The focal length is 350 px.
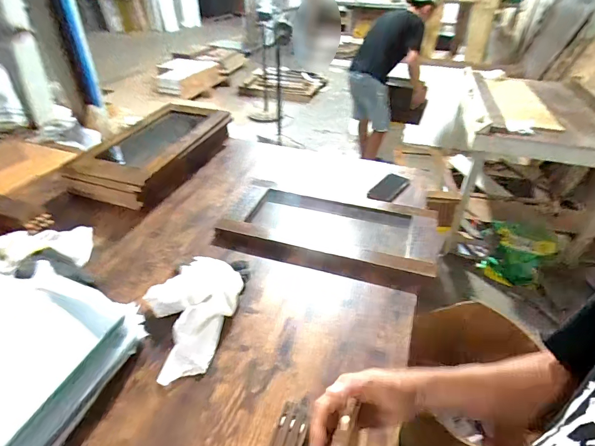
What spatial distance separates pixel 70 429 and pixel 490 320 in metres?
1.339

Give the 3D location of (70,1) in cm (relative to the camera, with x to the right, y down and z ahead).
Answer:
(-137.8, -134.4, 215.4)

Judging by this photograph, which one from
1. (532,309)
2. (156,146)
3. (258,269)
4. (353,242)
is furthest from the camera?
(532,309)

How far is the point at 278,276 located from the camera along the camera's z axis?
836 millimetres

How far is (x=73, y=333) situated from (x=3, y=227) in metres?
0.513

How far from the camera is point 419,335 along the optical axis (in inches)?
53.49

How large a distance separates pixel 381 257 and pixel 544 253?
5.691ft

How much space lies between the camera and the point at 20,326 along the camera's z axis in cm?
60.3

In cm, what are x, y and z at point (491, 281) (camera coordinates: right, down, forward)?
(116.9, 35.0, 213.5)

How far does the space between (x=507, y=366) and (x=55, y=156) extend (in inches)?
100.43

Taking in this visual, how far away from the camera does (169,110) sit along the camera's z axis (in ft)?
4.581

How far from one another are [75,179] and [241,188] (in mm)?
490

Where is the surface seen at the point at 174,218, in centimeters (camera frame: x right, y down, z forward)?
(-34.8, -1.2, 100.6)

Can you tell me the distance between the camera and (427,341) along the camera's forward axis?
1361 mm

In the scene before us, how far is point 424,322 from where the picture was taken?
135.1 cm

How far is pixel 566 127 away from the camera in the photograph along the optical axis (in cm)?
216.8

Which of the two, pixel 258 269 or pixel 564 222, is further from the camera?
pixel 564 222

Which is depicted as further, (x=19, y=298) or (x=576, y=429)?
(x=19, y=298)

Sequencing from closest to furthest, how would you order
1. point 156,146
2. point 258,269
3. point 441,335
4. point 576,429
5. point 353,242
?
point 576,429
point 258,269
point 353,242
point 441,335
point 156,146

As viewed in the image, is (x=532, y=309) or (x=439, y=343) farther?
(x=532, y=309)

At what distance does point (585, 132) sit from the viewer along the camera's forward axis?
2.248 m

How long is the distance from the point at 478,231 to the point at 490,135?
2.043ft

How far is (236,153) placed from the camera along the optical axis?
5.048ft
